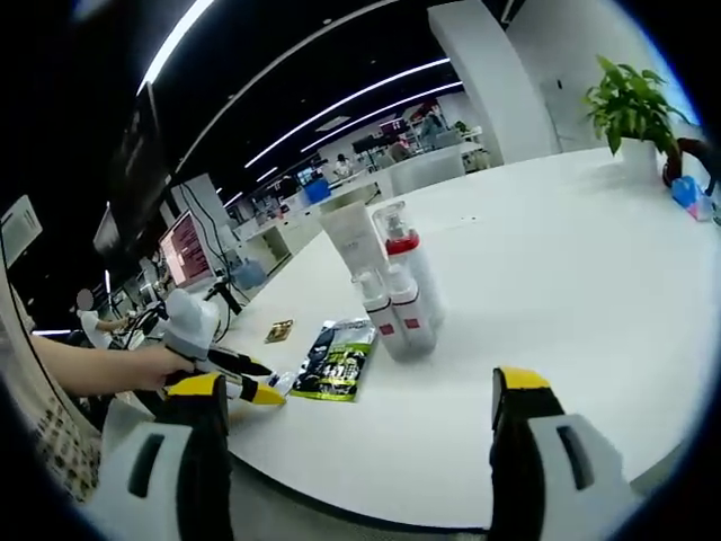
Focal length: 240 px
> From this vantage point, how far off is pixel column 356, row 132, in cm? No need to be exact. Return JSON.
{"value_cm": 511}
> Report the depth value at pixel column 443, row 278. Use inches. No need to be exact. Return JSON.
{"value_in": 15}
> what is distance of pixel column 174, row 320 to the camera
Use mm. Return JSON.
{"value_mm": 208}
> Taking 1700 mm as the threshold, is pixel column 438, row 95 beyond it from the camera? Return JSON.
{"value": true}
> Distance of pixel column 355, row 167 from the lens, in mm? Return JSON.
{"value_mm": 5178}
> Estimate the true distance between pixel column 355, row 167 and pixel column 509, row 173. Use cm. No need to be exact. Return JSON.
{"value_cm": 490}
